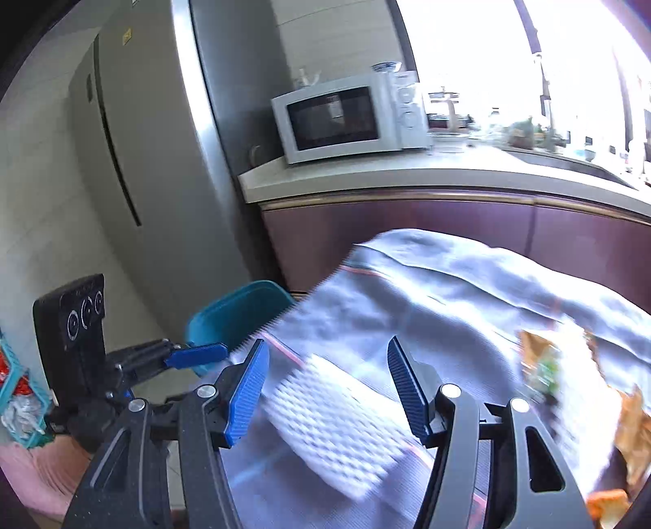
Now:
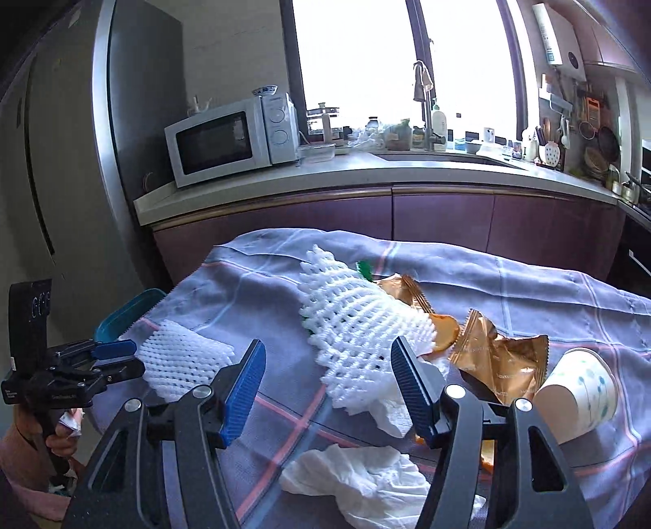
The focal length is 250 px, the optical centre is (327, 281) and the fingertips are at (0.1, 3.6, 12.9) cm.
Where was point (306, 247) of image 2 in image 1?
[479, 269]
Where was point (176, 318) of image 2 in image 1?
[321, 347]
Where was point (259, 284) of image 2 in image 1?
[438, 316]
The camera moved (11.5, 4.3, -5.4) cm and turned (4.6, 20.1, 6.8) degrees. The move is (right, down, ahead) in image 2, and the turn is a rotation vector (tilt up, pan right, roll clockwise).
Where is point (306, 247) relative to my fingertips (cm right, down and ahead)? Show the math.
Same point in image 1: (479, 269)
Lens distortion: too large to triangulate
Depth by eye ≈ 38.1 cm
Right of the camera = (x - centre x) · depth / focal length = (306 - 327) · 38.1 / 250 = -3.2 cm
Down from the camera = (y - centre y) · depth / focal length = (247 - 281) · 38.1 / 250 = -5.2 cm
From the fingertips = (right, down, depth) - fingertips = (-3.2, -5.2, 38.1) - (0.1, 3.6, 12.9) = (-3.3, -8.8, 25.2) cm
Would the fingertips close on that exact spot? no
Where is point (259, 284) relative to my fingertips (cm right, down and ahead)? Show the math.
Same point in image 1: (438, 316)
Lens distortion: too large to triangulate
Depth by eye ≈ 31.0 cm
Right of the camera ≈ -8.6 cm
Down from the camera ≈ 0.3 cm
From the fingertips = (right, down, depth) - fingertips = (-8.6, 0.3, 31.0) - (0.1, 3.6, 12.9) = (-8.7, -3.3, 18.1) cm
Would the fingertips close on that exact spot? no
